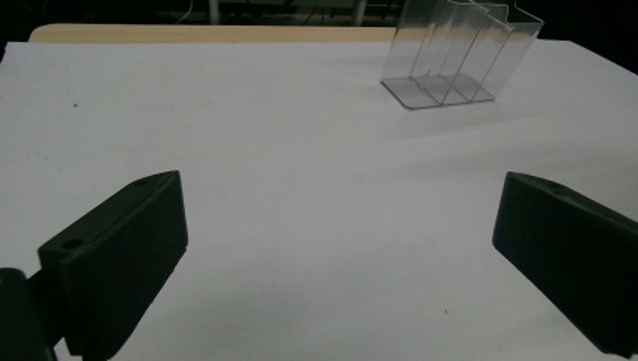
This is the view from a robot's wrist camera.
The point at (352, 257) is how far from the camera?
0.20 m
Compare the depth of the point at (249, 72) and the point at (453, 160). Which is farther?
the point at (249, 72)
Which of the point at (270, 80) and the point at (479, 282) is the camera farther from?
the point at (270, 80)
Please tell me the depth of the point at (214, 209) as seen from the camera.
0.21 m
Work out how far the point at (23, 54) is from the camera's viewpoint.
0.28 m
